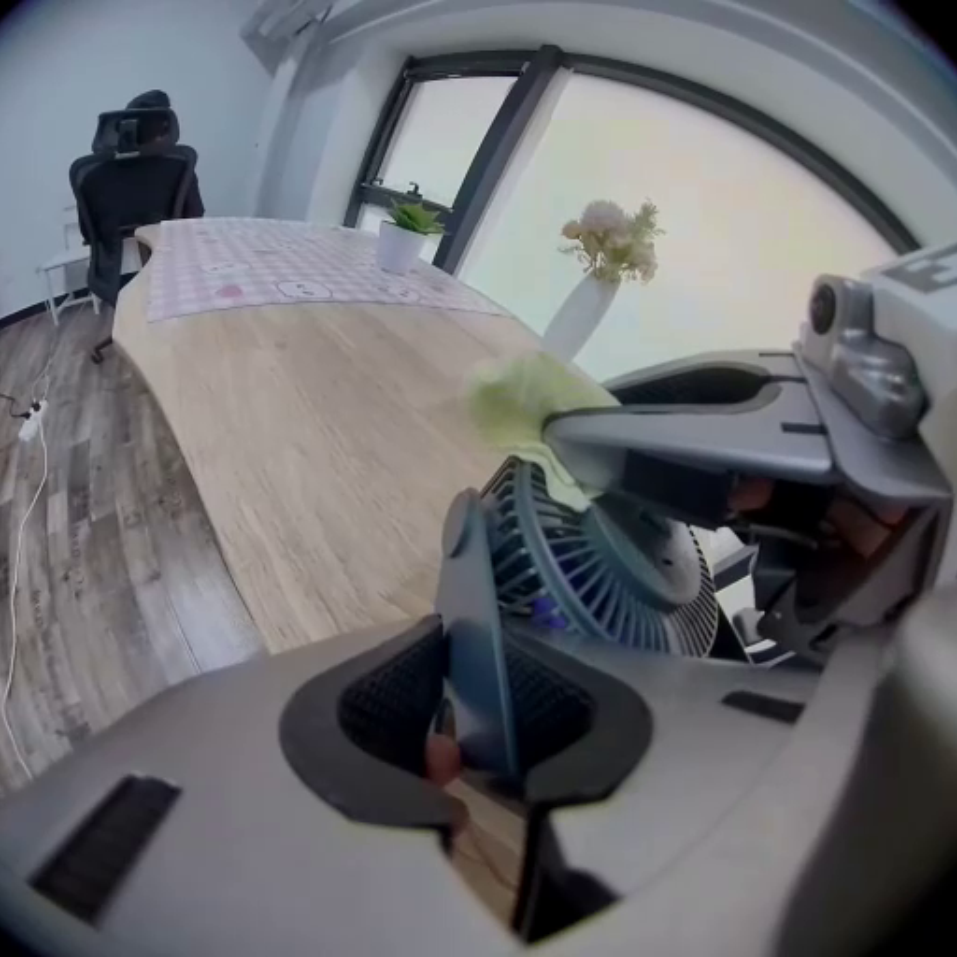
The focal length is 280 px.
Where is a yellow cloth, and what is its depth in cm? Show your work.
Position in the image: (516, 393)
Edges: (516, 455), (584, 375)
Apparent span = √((584 − 516)² + (455 − 375)²) = 105 px
Physical span ≈ 4.6 cm
Depth = focal length × physical span ÷ apparent span = 280 × 4.6 ÷ 105 = 12.3 cm
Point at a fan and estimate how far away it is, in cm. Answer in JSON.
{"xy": [619, 572], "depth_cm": 9.9}
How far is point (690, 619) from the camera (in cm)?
9.6
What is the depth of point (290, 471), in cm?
16.1
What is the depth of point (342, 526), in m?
0.155
